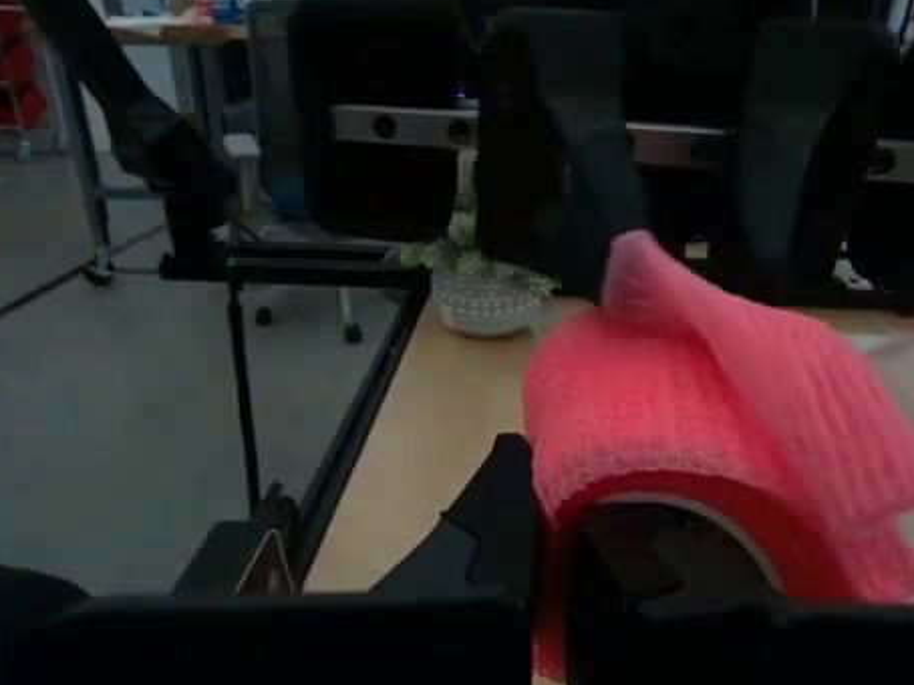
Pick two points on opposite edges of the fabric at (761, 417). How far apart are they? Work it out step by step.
Real size ≈ 4.6 cm
Edges: (535, 469), (886, 390)
Size in the image = √((886 - 535)² + (469 - 390)²) = 360 px
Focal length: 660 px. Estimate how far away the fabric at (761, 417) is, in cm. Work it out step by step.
Distance from the camera = focal length × real size / size in the image = 660 × 4.6 / 360 = 8.4 cm
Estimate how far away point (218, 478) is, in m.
1.572
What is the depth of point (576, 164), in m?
0.112
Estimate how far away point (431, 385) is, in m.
0.479
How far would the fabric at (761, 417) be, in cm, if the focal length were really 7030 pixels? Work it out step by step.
Distance from the camera = focal length × real size / size in the image = 7030 × 4.6 / 360 = 89.8 cm
